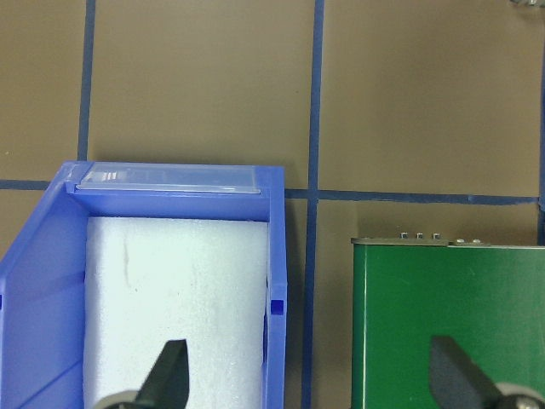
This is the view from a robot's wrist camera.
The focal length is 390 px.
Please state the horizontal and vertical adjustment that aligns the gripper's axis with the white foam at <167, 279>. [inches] 4.6 in to the left / 1.4 in down.
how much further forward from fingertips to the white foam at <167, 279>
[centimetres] 21.1 cm.
